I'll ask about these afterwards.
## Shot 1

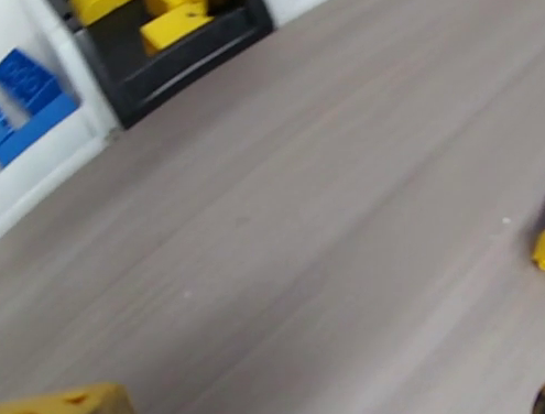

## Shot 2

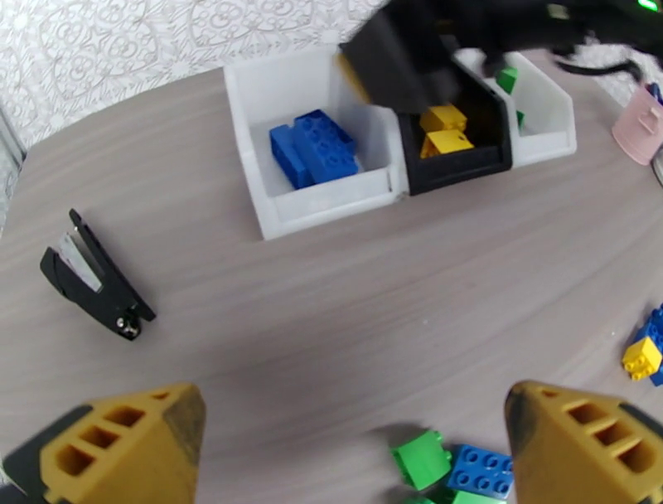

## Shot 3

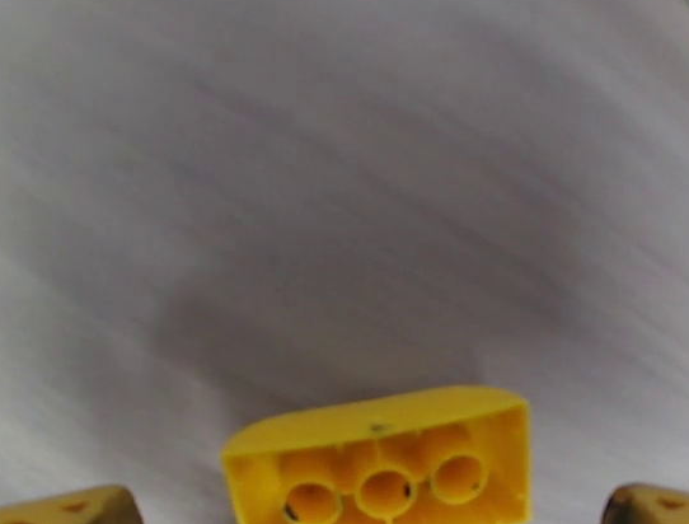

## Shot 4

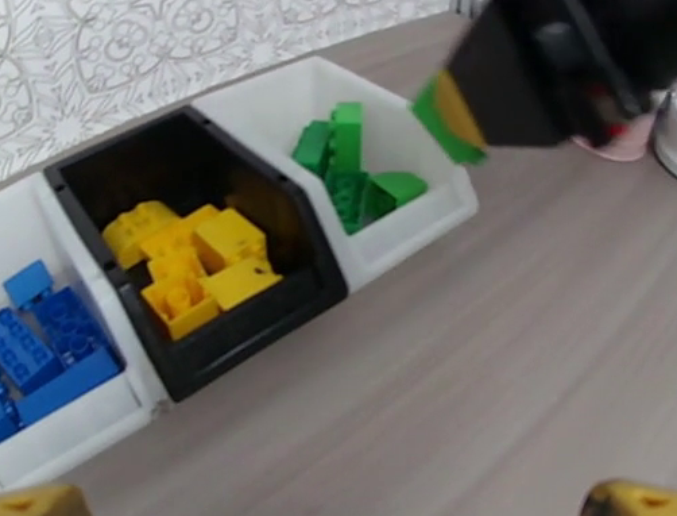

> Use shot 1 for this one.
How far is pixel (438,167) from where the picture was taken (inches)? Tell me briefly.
Approximately 10.8 inches.
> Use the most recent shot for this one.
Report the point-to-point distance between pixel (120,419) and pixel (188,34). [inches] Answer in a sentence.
I get 17.3 inches.
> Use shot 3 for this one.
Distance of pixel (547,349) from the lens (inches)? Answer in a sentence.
I'd say 4.9 inches.
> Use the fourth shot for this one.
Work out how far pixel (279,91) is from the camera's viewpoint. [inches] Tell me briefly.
Estimated at 17.1 inches.
